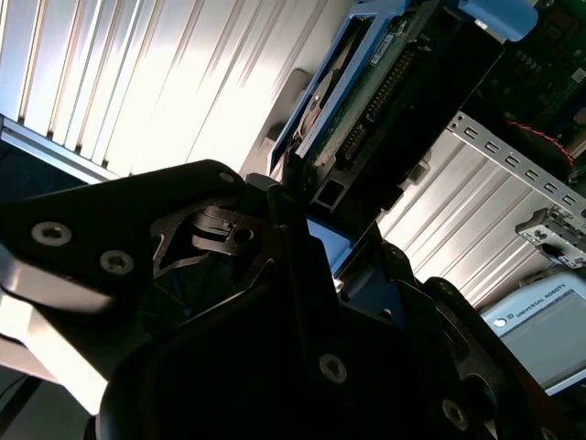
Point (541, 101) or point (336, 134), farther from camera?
Point (541, 101).
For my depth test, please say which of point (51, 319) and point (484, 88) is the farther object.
Point (484, 88).
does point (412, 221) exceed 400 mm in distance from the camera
Yes.
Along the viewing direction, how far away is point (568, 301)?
532 mm.
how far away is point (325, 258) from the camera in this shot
96 mm.
